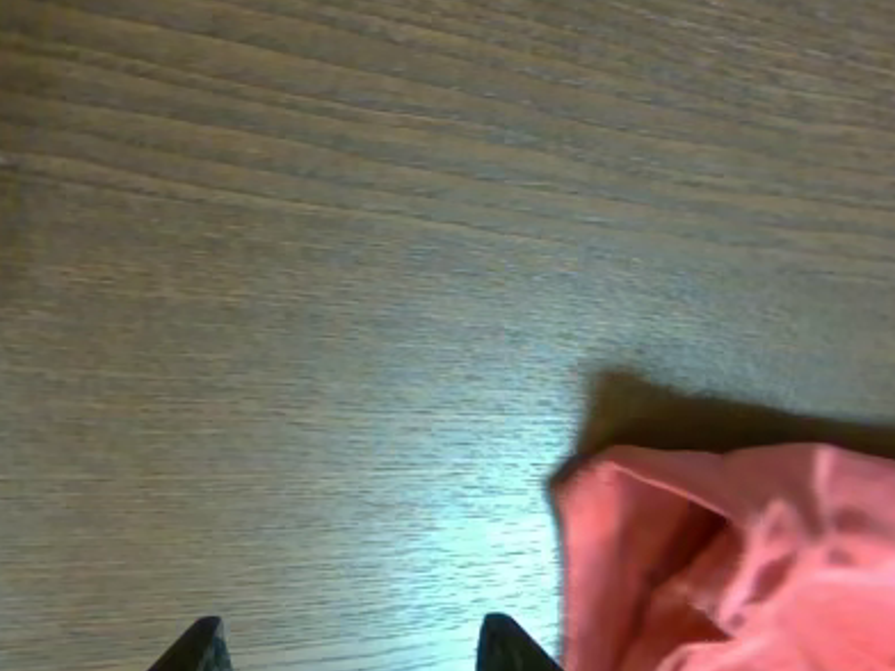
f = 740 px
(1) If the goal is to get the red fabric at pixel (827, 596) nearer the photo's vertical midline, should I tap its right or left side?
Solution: right
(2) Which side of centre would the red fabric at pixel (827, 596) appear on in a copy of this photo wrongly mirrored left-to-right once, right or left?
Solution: left
